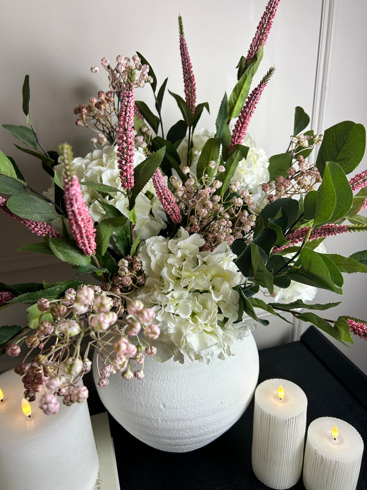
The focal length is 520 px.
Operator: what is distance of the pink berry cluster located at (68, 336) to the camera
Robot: 21.6 inches
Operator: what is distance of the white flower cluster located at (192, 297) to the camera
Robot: 26.3 inches
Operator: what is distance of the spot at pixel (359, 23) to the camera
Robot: 41.5 inches
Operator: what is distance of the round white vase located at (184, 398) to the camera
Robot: 30.3 inches
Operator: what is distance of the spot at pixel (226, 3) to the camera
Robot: 36.8 inches
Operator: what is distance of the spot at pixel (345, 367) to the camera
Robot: 43.5 inches
